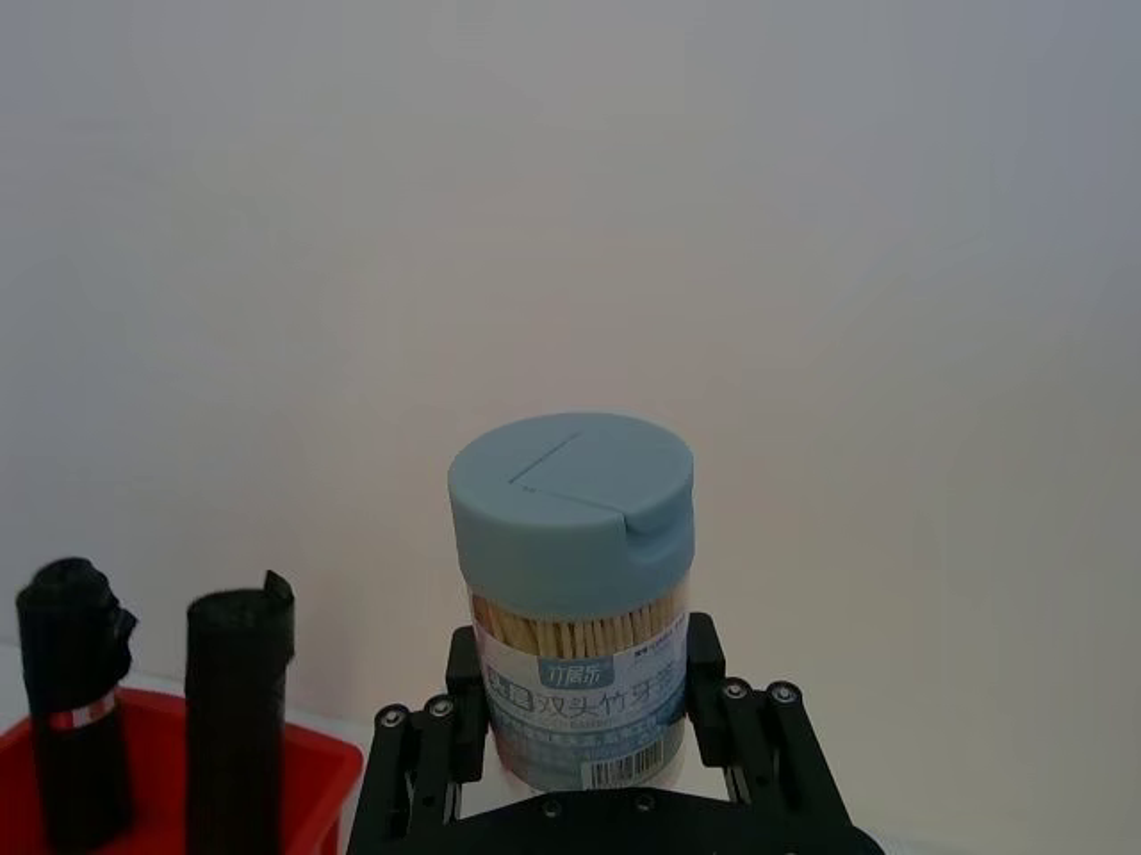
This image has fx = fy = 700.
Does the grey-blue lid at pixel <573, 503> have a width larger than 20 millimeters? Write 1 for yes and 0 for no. 1
